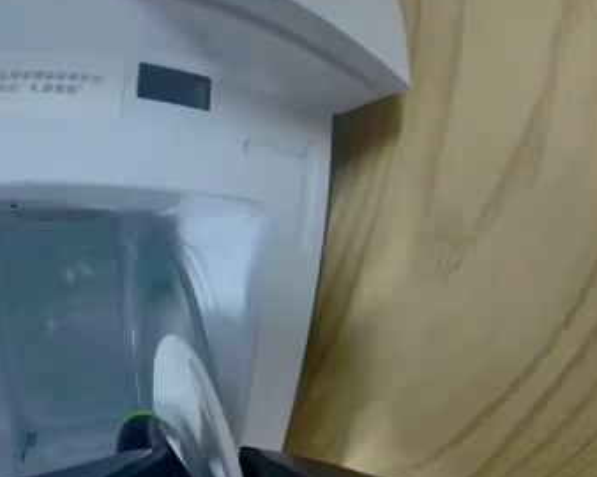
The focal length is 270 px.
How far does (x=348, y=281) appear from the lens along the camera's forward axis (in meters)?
0.127

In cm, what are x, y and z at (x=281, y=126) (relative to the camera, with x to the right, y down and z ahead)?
(-0.4, -4.0, 10.0)

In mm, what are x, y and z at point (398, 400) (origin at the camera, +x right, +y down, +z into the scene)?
(45, 62, 101)

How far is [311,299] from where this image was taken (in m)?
0.114

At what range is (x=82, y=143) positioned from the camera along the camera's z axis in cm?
5.6

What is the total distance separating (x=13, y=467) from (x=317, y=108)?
39.9 centimetres

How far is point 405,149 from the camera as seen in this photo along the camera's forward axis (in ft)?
0.370

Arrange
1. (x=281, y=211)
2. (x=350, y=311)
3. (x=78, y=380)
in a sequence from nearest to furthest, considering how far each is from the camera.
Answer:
(x=281, y=211) < (x=350, y=311) < (x=78, y=380)

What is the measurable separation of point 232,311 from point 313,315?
0.148 feet

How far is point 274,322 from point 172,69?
0.310 ft

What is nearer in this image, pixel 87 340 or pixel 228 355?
pixel 228 355

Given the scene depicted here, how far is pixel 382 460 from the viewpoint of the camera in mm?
98

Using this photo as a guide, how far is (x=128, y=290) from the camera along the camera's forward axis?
0.266 metres

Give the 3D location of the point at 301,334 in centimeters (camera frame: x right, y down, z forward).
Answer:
(0.3, 4.0, 11.2)

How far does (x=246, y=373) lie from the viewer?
0.328 feet

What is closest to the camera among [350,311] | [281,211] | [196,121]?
[196,121]

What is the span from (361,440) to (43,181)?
0.159 meters

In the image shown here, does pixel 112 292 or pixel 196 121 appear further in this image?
pixel 112 292

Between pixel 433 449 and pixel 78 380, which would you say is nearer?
pixel 433 449

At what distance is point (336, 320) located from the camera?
12.9 cm

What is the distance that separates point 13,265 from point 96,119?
26.2 cm

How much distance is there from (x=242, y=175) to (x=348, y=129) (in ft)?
0.214

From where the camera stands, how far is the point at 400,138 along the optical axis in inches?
4.51
